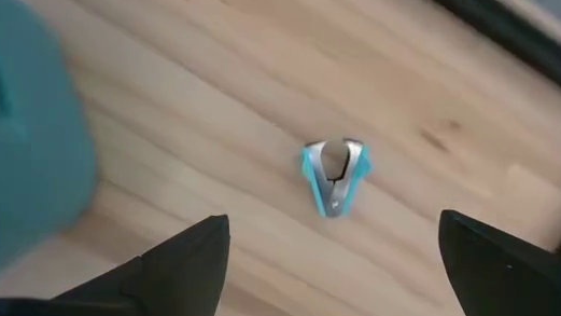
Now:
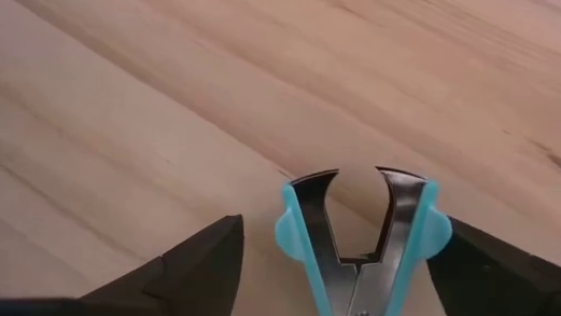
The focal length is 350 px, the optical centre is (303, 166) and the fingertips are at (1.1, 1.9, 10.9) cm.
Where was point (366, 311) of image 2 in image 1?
[336, 200]
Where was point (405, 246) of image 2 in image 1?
[353, 173]
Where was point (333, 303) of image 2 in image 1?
[324, 197]
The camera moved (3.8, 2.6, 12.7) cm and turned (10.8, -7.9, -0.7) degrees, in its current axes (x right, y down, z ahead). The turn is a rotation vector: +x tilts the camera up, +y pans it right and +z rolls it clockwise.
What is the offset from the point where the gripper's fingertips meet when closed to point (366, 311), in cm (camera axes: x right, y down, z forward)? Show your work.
In image 1: (336, 200)
Lens distortion: small
Without the rotation = (336, 200) rotated by (-10.8, 7.9, 0.7) degrees = (387, 271)
Parallax in y = 271 - 311 = -40 px
Pixels from centre = 271 - 166 = 105 px
Depth = (focal length * move down - pixels from centre * move ahead) / parallax = (350 * 2.6 - 105 * 12.7) / (-40) = (910 - 1333.5) / (-40) = -423.5 / (-40) = 10.6 cm
Right of the camera = (x - centre x) * depth / focal length = (366 - 303) * 10.6 / 350 = 1.9 cm
Down from the camera = (y - centre y) * depth / focal length = (311 - 166) * 10.6 / 350 = 4.4 cm
From the fingertips = (right, down, depth) - fingertips = (1.9, 4.4, 10.6) - (1.1, 1.9, 10.9) = (0.8, 2.5, -0.3) cm
Is that point where the fingertips would close? no
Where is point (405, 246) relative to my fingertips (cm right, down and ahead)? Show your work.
In image 1: (353, 173)
Lens distortion: small
Without the rotation = (353, 173) rotated by (-10.8, 7.9, 0.7) degrees = (405, 242)
Parallax in y = 242 - 246 = -4 px, too small to triangulate
Depth by eye ~ 9.8 cm
Right of the camera = (x - centre x) * depth / focal length = (405 - 303) * 9.8 / 350 = 2.9 cm
Down from the camera = (y - centre y) * depth / focal length = (246 - 166) * 9.8 / 350 = 2.2 cm
From the fingertips = (right, down, depth) - fingertips = (2.9, 2.2, 9.8) - (1.1, 1.9, 10.9) = (1.8, 0.3, -1.1) cm
Is that point where the fingertips would close? yes
